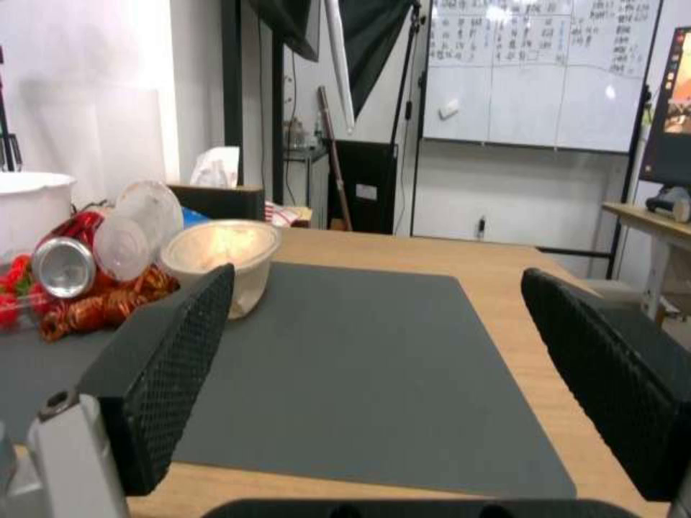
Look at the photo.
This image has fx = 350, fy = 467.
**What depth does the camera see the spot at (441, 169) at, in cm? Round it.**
293cm

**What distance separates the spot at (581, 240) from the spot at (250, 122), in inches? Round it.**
117in

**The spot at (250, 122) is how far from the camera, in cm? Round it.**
118cm

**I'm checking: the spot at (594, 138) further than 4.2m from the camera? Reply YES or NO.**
NO

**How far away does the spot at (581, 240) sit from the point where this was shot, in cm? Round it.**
300cm

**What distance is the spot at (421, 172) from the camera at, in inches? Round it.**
116in

